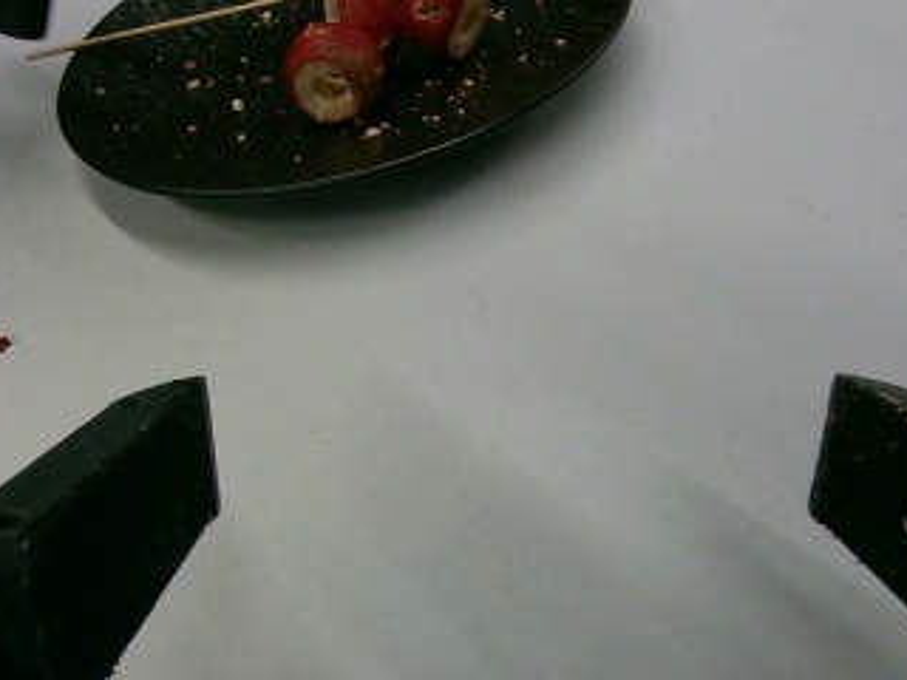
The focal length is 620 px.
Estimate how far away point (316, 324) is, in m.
0.16
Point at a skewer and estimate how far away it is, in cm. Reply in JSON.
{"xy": [154, 29], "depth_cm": 24.9}
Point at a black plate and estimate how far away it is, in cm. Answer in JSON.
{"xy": [182, 123], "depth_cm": 21.0}
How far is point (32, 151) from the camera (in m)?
0.24
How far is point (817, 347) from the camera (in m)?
0.14
